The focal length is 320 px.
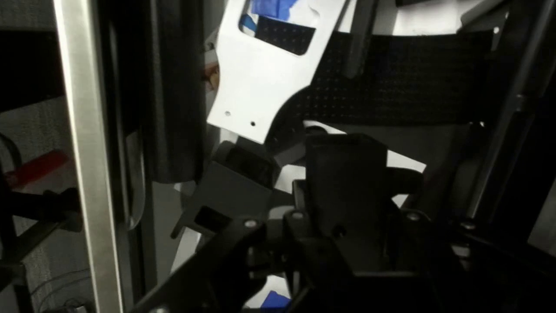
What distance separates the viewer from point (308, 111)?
23.5cm

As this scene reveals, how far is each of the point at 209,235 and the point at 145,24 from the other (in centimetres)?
13.8

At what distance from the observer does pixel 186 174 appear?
0.22m

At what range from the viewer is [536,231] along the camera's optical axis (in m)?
0.20

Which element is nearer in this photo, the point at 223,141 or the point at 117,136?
the point at 117,136

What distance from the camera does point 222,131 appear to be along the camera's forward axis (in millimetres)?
239

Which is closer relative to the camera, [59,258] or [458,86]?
[458,86]

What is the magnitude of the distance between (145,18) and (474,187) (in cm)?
23.3

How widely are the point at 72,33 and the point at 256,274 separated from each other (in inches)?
5.53

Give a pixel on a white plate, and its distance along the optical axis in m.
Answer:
(260,78), 0.215 m

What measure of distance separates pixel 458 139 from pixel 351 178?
0.491ft

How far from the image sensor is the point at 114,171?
183mm

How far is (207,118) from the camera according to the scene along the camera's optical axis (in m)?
0.23

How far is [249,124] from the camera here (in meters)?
0.21

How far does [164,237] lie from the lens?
0.904 ft

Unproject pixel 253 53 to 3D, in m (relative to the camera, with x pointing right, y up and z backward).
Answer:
(-0.018, 0.071, -0.213)

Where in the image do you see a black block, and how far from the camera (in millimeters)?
(347, 195), 138 millimeters

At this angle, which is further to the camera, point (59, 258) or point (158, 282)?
point (59, 258)

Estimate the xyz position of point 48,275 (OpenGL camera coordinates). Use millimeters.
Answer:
(-843, -426, -1163)
